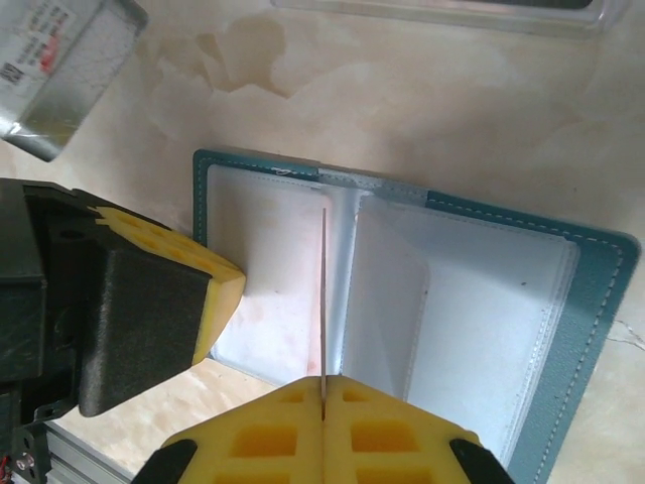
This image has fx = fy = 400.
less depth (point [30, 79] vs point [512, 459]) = Point [30, 79].
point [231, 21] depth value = 14.7 centimetres.
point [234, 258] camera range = 17.1 centimetres.
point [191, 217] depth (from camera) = 18.4 centimetres.
